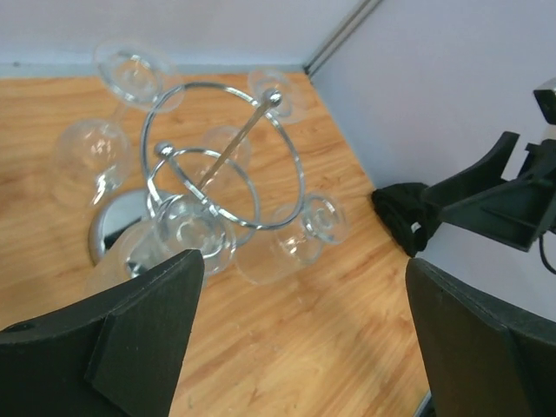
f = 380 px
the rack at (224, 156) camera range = 32.4 cm
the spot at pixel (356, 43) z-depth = 85.7 cm
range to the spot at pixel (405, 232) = 77.5 cm
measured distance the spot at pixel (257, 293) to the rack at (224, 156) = 28.3 cm
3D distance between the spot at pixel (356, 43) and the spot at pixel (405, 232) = 44.9 cm
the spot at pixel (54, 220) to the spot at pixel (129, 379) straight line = 41.6 cm
